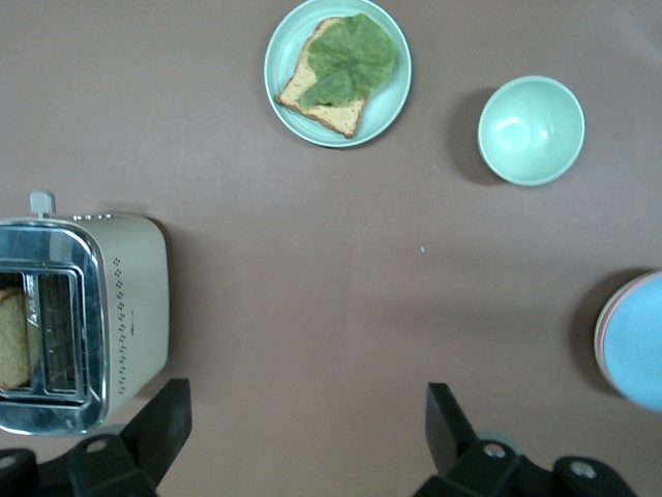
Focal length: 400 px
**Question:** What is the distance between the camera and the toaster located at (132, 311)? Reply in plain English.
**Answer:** 497 mm or so.

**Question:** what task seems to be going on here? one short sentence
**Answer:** Someone seems to be making a sandwich.

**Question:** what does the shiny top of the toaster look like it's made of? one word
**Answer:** metal

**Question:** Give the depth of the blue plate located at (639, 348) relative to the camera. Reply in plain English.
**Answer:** Depth: 576 mm.

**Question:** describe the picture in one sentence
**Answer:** A top-down view of a grey-brown surface with a toaster holding bread, a plate with bread and a green leaf, an empty mint green bowl, a round blue item at the right edge, and black gripper fingers at the bottom.

